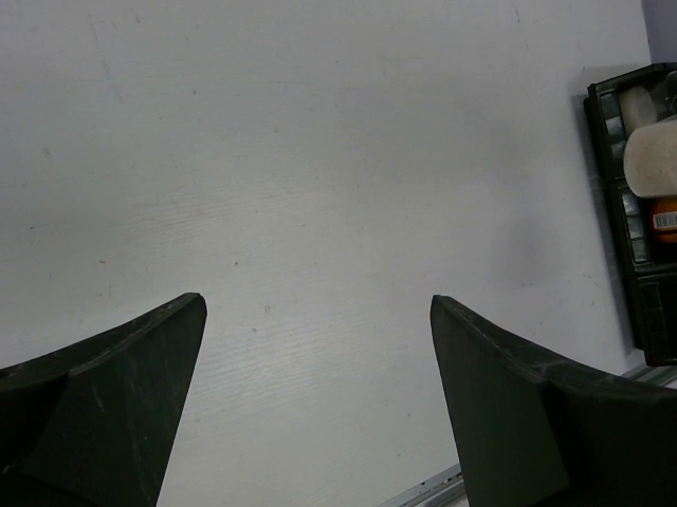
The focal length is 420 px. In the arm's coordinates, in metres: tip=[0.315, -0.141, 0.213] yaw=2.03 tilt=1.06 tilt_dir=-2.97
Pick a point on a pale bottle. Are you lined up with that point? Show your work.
Pale bottle: pixel (651, 153)
Going straight down, the gripper lands at: (211, 302)
Gap right in the picture: about 0.312 m
Gap up in the picture: about 0.121 m
Picture right, in the arm's axes = (cos(yaw), sin(yaw)) = (cos(2.03), sin(2.03)) = (-0.443, 0.896)
Picture up, in the arm's axes = (-sin(yaw), cos(yaw)) = (-0.896, -0.443)
Move = gap right * picture right + gap up * picture up = 0.312 * (-0.443, 0.896) + 0.121 * (-0.896, -0.443) = (-0.247, 0.226) m
Goal = tip + move = (0.315, -0.141) + (-0.247, 0.226) = (0.068, 0.085) m
Length of the move = sqrt((-0.247)^2 + 0.226^2) = 0.335 m
Lined up (within 0.02 m)? 0.335 >= 0.02, so no
